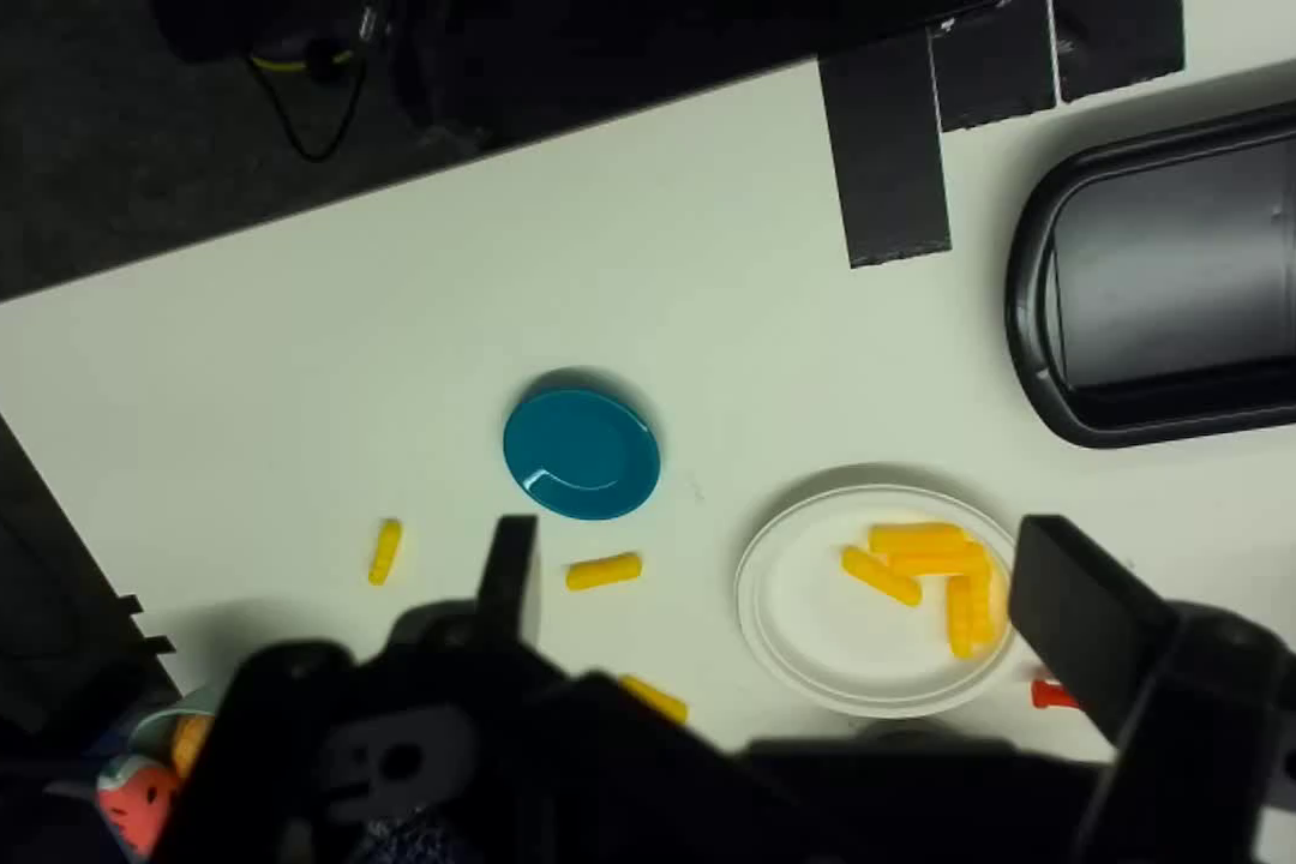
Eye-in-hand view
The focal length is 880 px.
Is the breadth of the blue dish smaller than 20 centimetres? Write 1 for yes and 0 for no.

1

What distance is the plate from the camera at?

Around 58.1 centimetres.

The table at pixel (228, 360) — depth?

The camera is 58.1 centimetres from the table.

